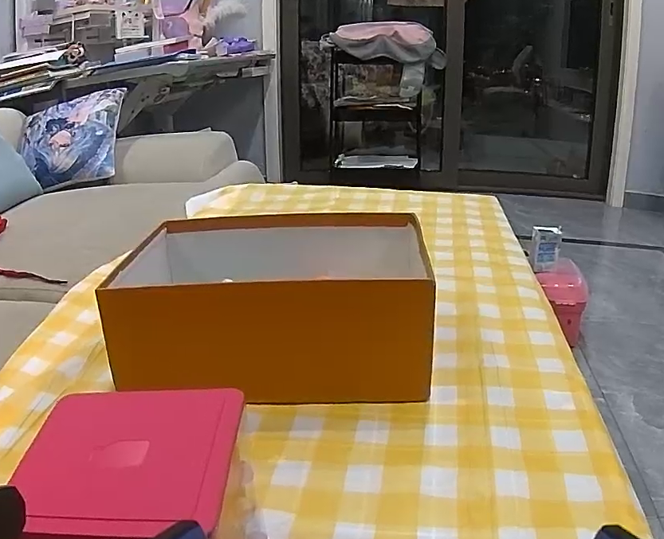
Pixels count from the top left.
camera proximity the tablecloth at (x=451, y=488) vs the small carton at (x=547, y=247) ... tablecloth
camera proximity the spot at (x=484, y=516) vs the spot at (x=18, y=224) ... spot at (x=484, y=516)
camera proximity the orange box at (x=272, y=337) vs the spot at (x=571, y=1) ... orange box at (x=272, y=337)
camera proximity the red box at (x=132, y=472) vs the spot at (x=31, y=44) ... red box at (x=132, y=472)
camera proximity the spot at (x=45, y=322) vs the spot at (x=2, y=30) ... spot at (x=45, y=322)
